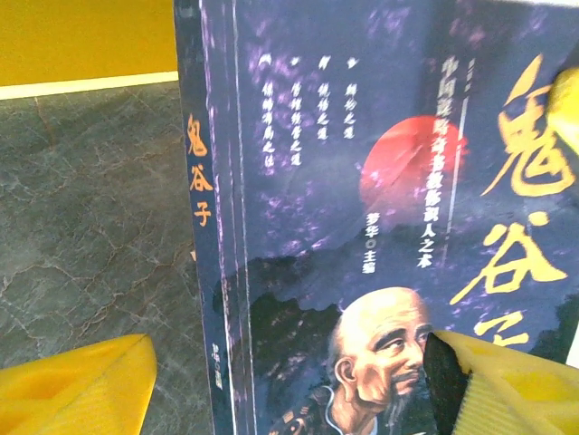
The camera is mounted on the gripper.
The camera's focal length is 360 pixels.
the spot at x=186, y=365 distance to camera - 19.1 cm
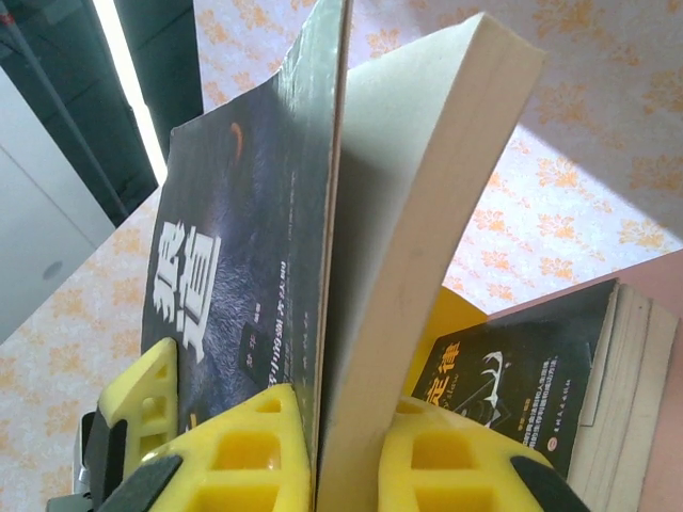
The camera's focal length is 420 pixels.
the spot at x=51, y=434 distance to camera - 64.9 cm
